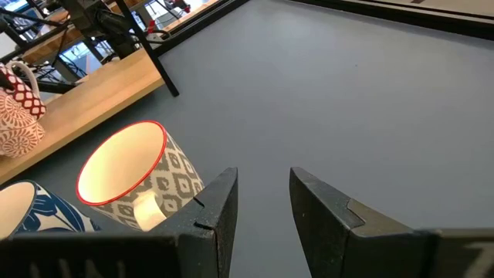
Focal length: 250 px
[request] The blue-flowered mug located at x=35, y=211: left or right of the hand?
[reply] left
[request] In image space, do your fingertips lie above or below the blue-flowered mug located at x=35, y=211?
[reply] above
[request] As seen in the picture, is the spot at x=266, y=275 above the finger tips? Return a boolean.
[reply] false
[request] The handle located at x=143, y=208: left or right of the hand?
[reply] left
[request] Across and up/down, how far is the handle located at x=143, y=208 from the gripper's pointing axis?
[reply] left 8.5 cm, down 5.2 cm
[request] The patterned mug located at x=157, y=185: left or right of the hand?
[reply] left
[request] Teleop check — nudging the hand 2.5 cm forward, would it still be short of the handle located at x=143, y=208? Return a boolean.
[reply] true
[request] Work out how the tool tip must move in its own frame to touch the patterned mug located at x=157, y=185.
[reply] left 7.8 cm, down 4.1 cm, forward 6.6 cm
